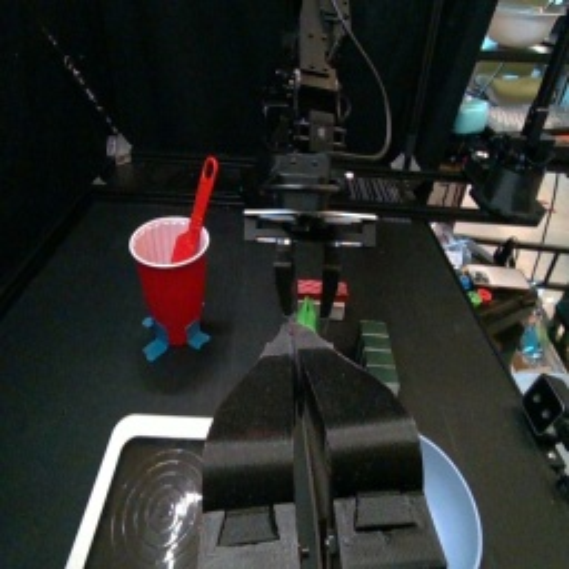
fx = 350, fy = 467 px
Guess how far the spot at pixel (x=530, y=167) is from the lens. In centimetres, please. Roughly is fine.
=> about 70 centimetres
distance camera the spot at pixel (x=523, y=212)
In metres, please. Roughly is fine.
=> about 0.74 metres
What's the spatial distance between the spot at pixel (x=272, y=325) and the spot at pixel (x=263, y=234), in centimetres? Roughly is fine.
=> about 21 centimetres
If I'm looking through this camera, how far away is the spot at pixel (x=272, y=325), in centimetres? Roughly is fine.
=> about 55 centimetres
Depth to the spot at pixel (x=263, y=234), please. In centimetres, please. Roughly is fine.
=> about 36 centimetres
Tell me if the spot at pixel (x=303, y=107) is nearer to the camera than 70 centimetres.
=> yes
